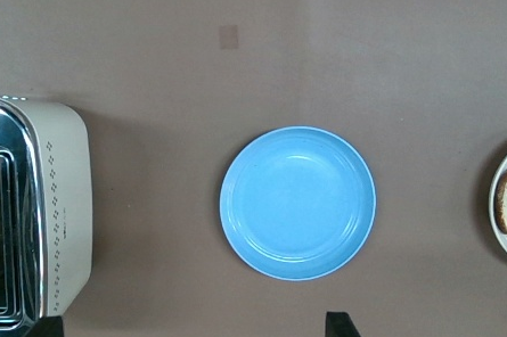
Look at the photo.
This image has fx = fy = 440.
How much lateral travel brings the tool tip in line with the toaster at pixel (8, 157) (centimeters)? 17.9 cm left
How much lateral travel brings the tool tip in line with the blue plate at pixel (296, 197) (centimeters)? 10.1 cm right
Along the gripper's axis, how far is the toaster at pixel (8, 157) ahead of the jaws (centimeters)? 22.2 cm
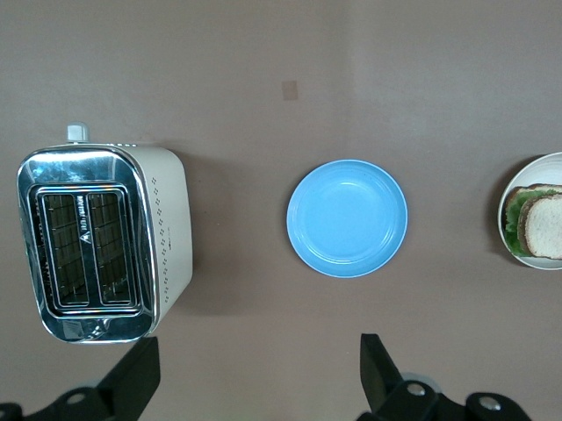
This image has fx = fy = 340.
How much lateral travel brings the tool tip in line with the toaster at pixel (104, 206) (centimeters)? 21.0 cm left
How much lateral travel brings the tool tip in line with the plate at pixel (348, 210) (centimeters)? 11.7 cm right
Along the gripper's axis, how far is the plate at pixel (348, 210) ahead of the jaws (centimeters)? 41.1 cm
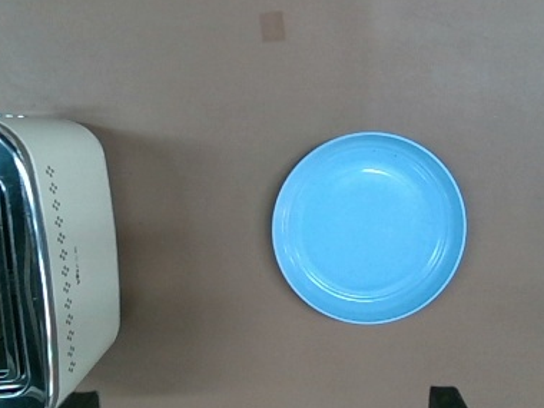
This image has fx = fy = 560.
How much lateral travel brings the tool tip in line with the toaster at pixel (5, 193) (centimeters)? 20.4 cm left
How much lateral travel brings the tool tip in line with the blue plate at pixel (371, 225) (centimeters)? 8.0 cm right
Along the gripper's axis, how far is the toaster at pixel (5, 193) ahead of the jaws (centimeters)? 23.4 cm
